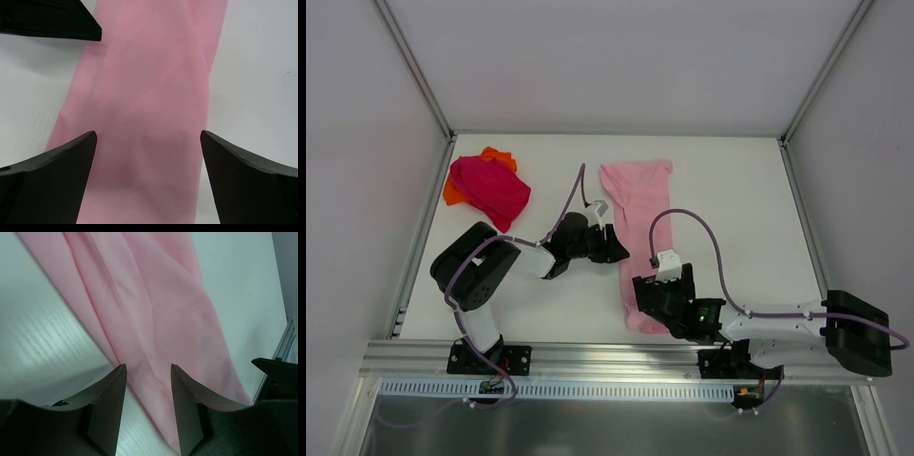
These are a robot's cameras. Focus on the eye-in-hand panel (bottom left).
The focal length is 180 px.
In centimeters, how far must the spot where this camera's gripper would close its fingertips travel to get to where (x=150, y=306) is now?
6.0

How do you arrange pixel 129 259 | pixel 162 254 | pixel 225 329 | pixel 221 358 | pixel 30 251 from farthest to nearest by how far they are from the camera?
pixel 225 329, pixel 221 358, pixel 162 254, pixel 129 259, pixel 30 251

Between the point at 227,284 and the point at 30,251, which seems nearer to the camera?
the point at 30,251

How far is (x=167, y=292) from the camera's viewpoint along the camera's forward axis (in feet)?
0.607

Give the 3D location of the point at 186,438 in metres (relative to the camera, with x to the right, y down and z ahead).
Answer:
(0.018, 0.045, 0.090)

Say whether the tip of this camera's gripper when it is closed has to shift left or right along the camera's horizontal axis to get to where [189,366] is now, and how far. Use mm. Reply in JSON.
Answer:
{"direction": "right", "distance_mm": 47}

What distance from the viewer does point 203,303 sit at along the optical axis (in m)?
0.204

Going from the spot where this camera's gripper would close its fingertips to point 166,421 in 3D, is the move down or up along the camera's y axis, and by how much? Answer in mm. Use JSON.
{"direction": "down", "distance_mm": 60}

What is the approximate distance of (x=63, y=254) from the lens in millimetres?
126

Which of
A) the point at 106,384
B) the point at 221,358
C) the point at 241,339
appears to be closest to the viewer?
the point at 106,384

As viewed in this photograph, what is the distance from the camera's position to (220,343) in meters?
0.240

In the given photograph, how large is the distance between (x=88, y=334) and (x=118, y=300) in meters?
0.038

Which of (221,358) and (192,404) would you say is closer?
(192,404)

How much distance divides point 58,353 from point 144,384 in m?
0.081

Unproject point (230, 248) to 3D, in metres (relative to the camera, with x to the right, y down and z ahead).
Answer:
(0.135, -0.165, 0.304)

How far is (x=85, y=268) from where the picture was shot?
13.5cm

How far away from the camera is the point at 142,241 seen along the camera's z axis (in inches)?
6.61

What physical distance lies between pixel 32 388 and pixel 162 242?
0.565ft

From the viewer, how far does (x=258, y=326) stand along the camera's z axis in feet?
1.277

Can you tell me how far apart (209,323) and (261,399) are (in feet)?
0.861

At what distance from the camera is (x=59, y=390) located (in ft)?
0.426

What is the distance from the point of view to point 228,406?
2.65 inches

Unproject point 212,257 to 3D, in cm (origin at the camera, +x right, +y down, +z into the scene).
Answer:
(9.1, -13.1, 26.7)

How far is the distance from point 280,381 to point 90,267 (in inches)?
9.79

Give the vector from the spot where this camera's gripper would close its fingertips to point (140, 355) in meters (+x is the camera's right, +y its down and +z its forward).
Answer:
(-0.008, -0.009, 0.019)

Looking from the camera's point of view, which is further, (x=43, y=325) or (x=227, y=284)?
(x=227, y=284)

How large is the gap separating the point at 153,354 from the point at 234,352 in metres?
0.196
